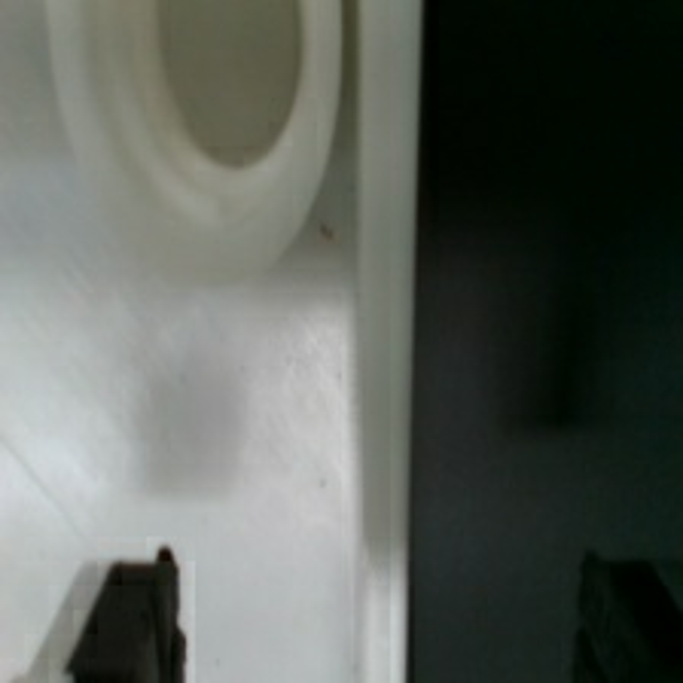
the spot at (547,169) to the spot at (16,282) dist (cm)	11
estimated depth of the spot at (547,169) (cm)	9
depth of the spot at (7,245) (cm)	10
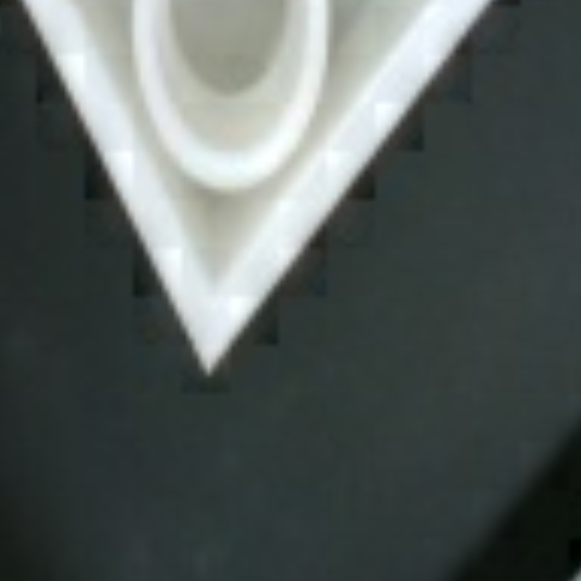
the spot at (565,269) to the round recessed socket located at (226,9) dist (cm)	8
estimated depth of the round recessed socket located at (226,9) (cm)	18
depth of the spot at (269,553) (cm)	21
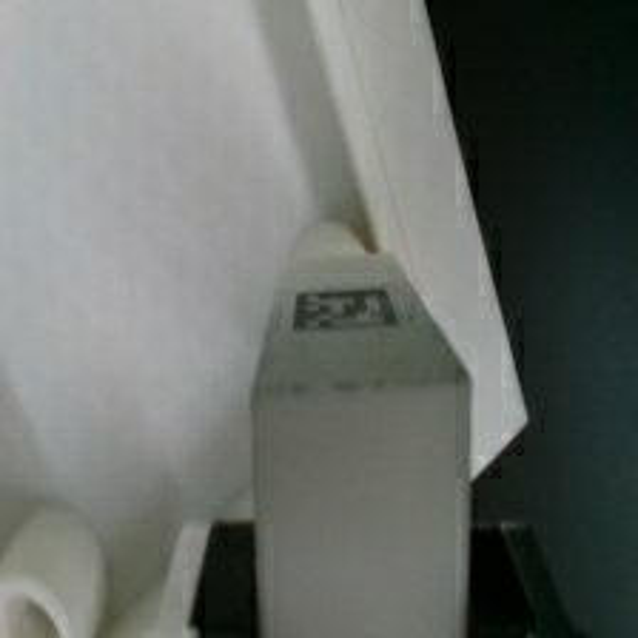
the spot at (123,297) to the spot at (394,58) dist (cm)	10
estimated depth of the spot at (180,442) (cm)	16
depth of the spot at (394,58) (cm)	12
